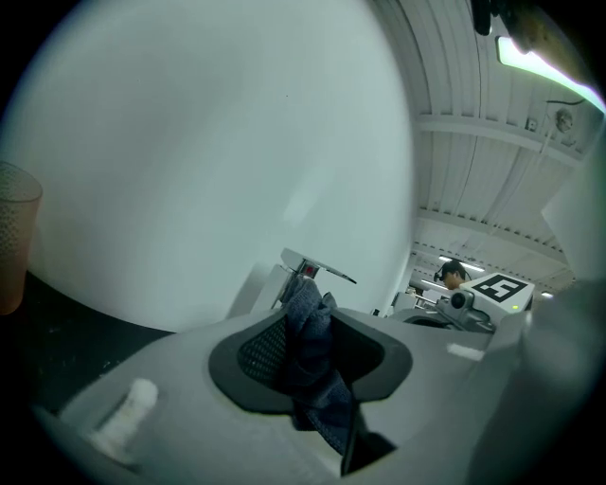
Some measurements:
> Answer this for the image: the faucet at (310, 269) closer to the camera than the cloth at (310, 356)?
No
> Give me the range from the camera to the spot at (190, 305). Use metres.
Approx. 0.141 m
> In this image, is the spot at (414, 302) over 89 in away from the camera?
Yes
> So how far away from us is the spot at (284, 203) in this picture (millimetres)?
Approx. 217 mm
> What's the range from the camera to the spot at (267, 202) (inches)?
Approx. 7.7 in
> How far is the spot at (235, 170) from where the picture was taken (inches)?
Approx. 6.0 in
